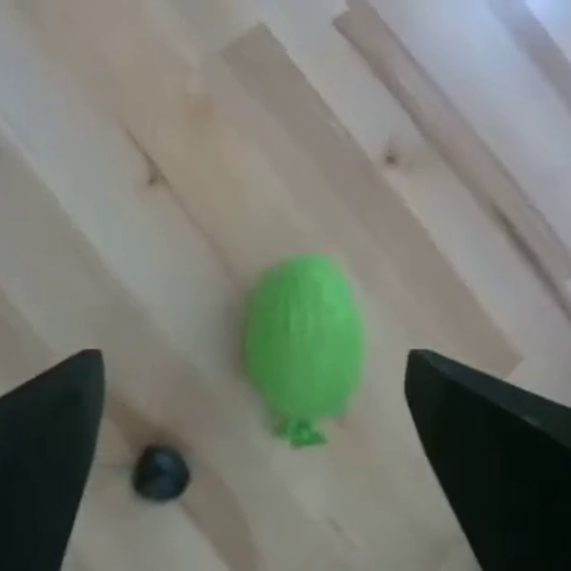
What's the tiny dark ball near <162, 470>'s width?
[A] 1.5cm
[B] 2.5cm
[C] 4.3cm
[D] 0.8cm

B

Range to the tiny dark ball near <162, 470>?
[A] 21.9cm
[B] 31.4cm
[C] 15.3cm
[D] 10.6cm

A

